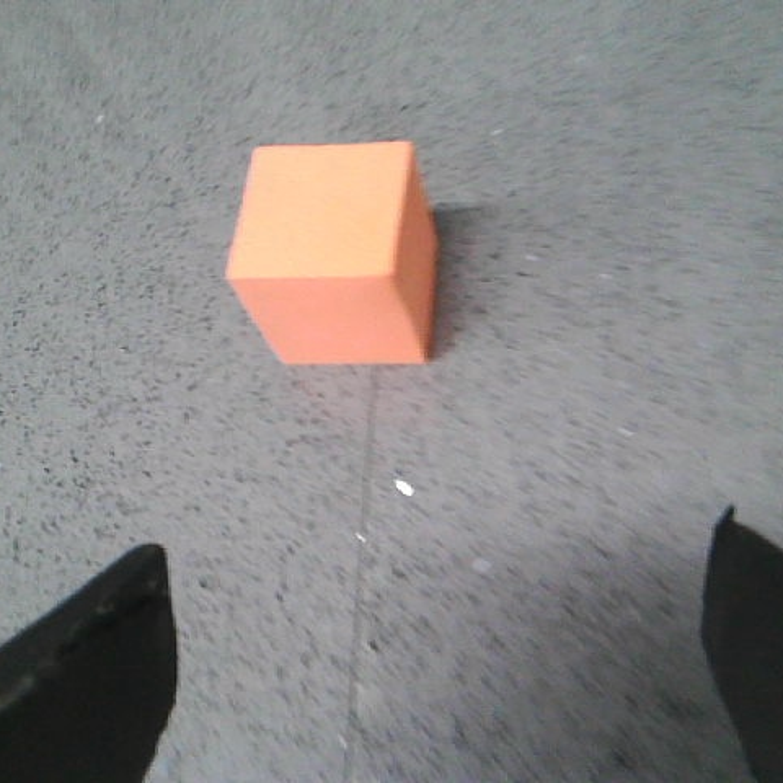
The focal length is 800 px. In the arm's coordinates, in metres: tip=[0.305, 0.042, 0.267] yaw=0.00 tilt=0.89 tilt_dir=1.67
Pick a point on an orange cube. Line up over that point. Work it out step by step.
Orange cube: pixel (333, 255)
Going straight down, the gripper lands at: (514, 729)
Offset right in the picture ~ -0.047 m
Offset up in the picture ~ 0.144 m
Picture right, in the arm's axes = (cos(yaw), sin(yaw)) = (cos(0.00), sin(0.00)) = (1.000, 0.000)
Picture up, in the arm's axes = (-sin(yaw), cos(yaw)) = (0.000, 1.000)
Move = offset right * picture right + offset up * picture up = -0.047 * (1.000, 0.000) + 0.144 * (0.000, 1.000) = (-0.047, 0.144) m
New position = tip + move = (0.305, 0.042) + (-0.047, 0.144) = (0.258, 0.186) m
Length of the move = sqrt((-0.047)**2 + 0.144**2) = 0.151 m
Already lined up (within 0.02 m)? 0.151 >= 0.02, so no
